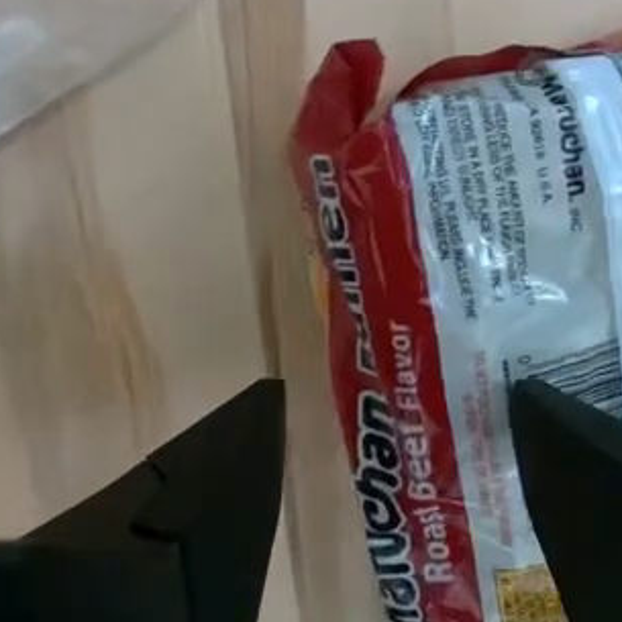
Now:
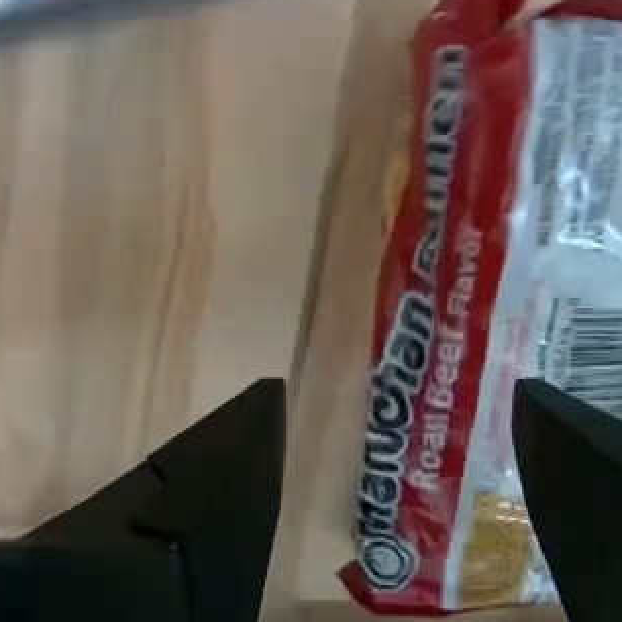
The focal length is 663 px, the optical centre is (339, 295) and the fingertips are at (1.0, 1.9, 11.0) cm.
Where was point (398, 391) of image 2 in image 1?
[382, 493]
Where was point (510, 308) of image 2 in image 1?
[462, 386]
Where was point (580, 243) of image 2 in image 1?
[511, 302]
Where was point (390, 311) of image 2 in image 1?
[352, 413]
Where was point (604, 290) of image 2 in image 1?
[553, 339]
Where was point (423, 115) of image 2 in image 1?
[318, 224]
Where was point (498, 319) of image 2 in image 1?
[453, 400]
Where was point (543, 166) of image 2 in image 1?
[446, 241]
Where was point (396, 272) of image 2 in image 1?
[345, 375]
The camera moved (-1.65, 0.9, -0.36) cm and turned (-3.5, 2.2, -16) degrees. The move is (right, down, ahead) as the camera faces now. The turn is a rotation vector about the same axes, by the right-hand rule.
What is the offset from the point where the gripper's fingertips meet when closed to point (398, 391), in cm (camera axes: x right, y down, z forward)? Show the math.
Match in image 1: (382, 493)
Lens distortion: small
Without the rotation = (382, 493) rotated by (3.5, -2.2, 16) degrees = (307, 451)
Disparity in x = 307 - 398 = -91 px
Pixels from centre = 307 - 339 = -32 px
Depth = (focal length × move right - pixels from centre × move ahead) / disparity = (663 × (-1.65) - (-32) × (-0.36)) / (-91) = (-1093.95 - 11.52) / (-91) = -1105.47 / (-91) = 12.1 cm
Right of the camera = (x - centre x) × depth / focal length = (398 - 339) × 12.1 / 663 = 1.1 cm
Down from the camera = (y - centre y) × depth / focal length = (391 - 295) × 12.1 / 663 = 1.8 cm
Offset = (right, down, depth) - fingertips = (1.1, 1.8, 12.1) - (1.0, 1.9, 11.0) = (0.1, -0.1, 1.1) cm
Would closing now pinch that exact spot? maybe
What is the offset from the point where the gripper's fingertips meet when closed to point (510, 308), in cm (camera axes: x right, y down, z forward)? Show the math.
Match in image 1: (462, 386)
Lens distortion: small
Without the rotation = (462, 386) rotated by (3.5, -2.2, 16) degrees = (412, 372)
Disparity in x = 412 - 510 = -98 px
Pixels from centre = 412 - 339 = 73 px
Depth = (focal length × move right - pixels from centre × move ahead) / disparity = (663 × (-1.65) - 73 × (-0.36)) / (-98) = (-1093.95 - (-26.28)) / (-98) = -1067.67 / (-98) = 10.9 cm
Right of the camera = (x - centre x) × depth / focal length = (510 - 339) × 10.9 / 663 = 2.8 cm
Down from the camera = (y - centre y) × depth / focal length = (308 - 295) × 10.9 / 663 = 0.2 cm
Offset = (right, down, depth) - fingertips = (2.8, 0.2, 10.9) - (1.0, 1.9, 11.0) = (1.8, -1.7, -0.1) cm
Would closing now pinch that exact spot? maybe
